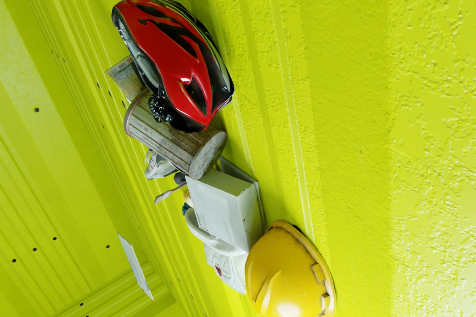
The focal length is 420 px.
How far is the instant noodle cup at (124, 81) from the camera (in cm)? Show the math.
Edges: (116, 63), (139, 94)
Actual size across the line of sight ≈ 11.1 cm
Apparent size = sqrt((139 - 116)^2 + (94 - 63)^2) = 39 px
Distance from the camera = focal length * actual size / apparent size = 420 * 11.1 / 39 = 119.5 cm
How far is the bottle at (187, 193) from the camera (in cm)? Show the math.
Edges: (215, 164), (189, 206)
Actual size across the line of sight ≈ 12.4 cm
Apparent size = sqrt((215 - 189)^2 + (206 - 164)^2) = 49 px
Distance from the camera = focal length * actual size / apparent size = 420 * 12.4 / 49 = 106.3 cm
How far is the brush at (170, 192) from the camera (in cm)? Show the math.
Edges: (153, 201), (186, 183)
Actual size across the line of sight ≈ 11.1 cm
Apparent size = sqrt((186 - 153)^2 + (201 - 183)^2) = 38 px
Distance from the camera = focal length * actual size / apparent size = 420 * 11.1 / 38 = 122.7 cm
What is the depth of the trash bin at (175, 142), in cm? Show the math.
Edges: (126, 110), (217, 159)
Actual size across the line of sight ≈ 22.7 cm
Apparent size = sqrt((217 - 126)^2 + (159 - 110)^2) = 103 px
Distance from the camera = focal length * actual size / apparent size = 420 * 22.7 / 103 = 92.6 cm
